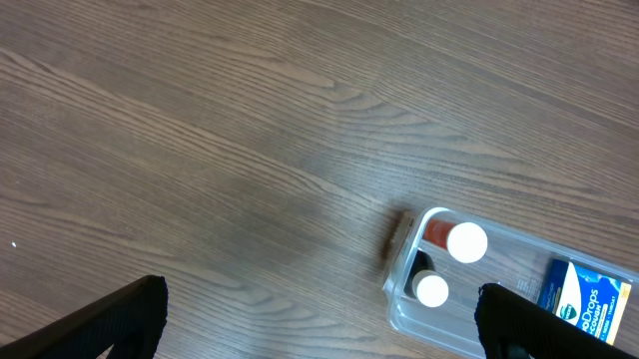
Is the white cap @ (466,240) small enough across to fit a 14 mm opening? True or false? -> false
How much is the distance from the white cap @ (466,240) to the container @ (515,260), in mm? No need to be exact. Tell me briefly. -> Roughly 198 mm in a straight line.
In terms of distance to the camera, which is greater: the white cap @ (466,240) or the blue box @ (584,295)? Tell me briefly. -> It's the blue box.
